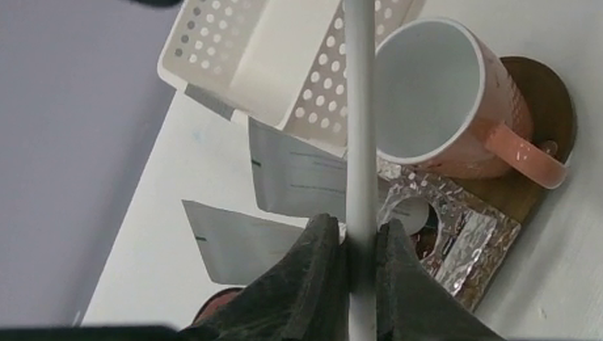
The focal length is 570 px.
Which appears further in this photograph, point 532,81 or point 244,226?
point 532,81

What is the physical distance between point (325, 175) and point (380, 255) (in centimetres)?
19.0

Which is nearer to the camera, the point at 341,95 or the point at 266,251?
the point at 266,251

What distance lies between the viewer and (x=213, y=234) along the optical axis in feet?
0.934

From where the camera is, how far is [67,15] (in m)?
0.624

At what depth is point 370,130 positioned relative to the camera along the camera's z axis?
0.116 metres

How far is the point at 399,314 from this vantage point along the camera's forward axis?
0.083 m

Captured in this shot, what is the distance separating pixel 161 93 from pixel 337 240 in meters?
0.632

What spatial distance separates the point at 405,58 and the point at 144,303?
0.450 meters

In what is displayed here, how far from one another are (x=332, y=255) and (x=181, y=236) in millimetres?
537

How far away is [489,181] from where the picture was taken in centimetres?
36.2

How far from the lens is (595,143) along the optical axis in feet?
1.132

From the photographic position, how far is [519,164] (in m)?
0.269

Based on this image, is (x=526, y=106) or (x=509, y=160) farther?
(x=526, y=106)

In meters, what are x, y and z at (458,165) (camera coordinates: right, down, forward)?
(0.084, -0.002, 0.296)

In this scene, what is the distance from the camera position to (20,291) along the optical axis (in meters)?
0.701

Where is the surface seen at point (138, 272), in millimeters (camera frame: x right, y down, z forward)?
(-180, 114, 672)

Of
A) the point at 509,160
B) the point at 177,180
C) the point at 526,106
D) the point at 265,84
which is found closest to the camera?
the point at 509,160

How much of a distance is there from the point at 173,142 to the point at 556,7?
1.482ft

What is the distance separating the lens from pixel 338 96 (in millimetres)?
462

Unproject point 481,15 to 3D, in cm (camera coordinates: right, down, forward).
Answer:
(14.1, -12.2, 42.8)

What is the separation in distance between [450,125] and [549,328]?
145 mm

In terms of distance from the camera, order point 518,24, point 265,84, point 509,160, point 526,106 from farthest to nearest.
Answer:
point 265,84 > point 518,24 > point 526,106 > point 509,160
